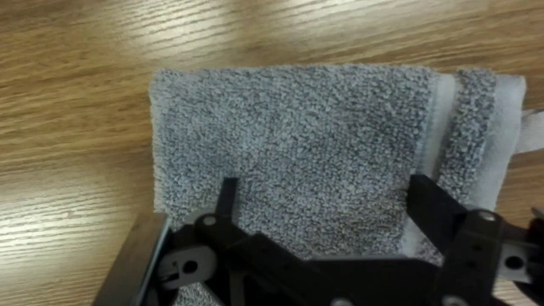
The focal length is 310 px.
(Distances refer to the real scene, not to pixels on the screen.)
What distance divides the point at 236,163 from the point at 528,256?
132mm

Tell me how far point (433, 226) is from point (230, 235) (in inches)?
3.58

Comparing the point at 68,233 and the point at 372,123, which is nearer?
the point at 372,123

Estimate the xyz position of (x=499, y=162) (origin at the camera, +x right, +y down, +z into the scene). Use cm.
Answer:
(11.8, 0.4, 16.3)

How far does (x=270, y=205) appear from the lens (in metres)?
0.178

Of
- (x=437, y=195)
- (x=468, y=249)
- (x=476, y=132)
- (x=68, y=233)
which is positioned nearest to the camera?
(x=468, y=249)

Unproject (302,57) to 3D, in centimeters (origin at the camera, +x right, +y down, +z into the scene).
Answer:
(1.7, -5.6, 17.9)

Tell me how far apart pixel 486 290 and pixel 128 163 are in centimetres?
19.5

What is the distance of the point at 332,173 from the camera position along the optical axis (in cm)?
17.1

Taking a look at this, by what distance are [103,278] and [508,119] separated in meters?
0.270

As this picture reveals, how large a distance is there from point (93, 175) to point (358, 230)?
0.562 feet

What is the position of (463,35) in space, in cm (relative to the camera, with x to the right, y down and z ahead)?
(10.3, -6.4, 17.0)

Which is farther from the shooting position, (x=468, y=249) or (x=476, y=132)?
(x=476, y=132)

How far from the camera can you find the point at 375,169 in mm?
168

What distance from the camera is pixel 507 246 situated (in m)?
0.111

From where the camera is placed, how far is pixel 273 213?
179 mm

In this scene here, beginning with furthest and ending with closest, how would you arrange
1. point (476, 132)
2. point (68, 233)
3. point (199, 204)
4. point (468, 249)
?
point (68, 233)
point (199, 204)
point (476, 132)
point (468, 249)

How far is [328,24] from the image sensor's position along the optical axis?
0.571ft

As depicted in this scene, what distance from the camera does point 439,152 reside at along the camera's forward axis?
0.164m

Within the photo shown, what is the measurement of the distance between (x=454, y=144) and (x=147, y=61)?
17.8 cm

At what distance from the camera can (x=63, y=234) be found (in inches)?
8.57

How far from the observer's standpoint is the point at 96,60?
190 millimetres

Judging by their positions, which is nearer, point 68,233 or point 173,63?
point 173,63
